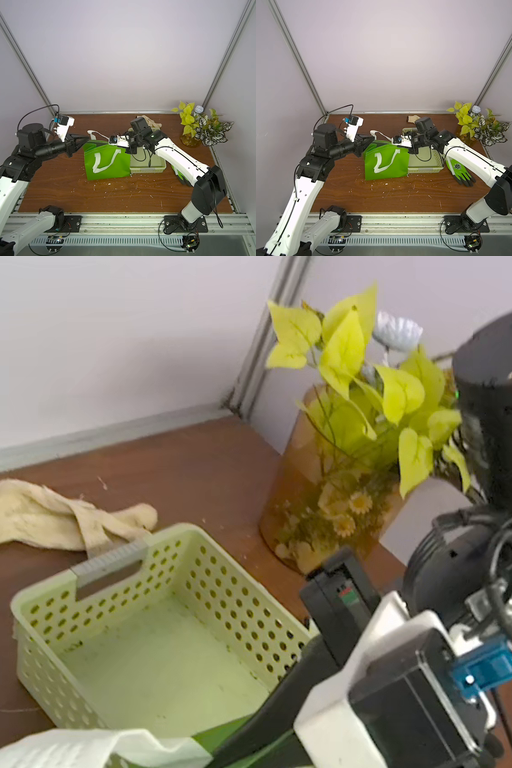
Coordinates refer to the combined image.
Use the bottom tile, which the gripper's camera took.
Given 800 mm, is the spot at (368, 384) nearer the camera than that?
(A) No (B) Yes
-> (B)
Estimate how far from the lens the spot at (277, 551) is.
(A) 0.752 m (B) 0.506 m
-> (A)
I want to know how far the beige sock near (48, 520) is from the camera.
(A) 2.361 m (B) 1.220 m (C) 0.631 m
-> (C)
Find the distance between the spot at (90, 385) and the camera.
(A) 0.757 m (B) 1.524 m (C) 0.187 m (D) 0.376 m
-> (A)
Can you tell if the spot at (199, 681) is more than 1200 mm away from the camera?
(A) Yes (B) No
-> (B)
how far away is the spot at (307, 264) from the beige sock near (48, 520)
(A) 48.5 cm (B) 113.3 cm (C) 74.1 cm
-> (A)
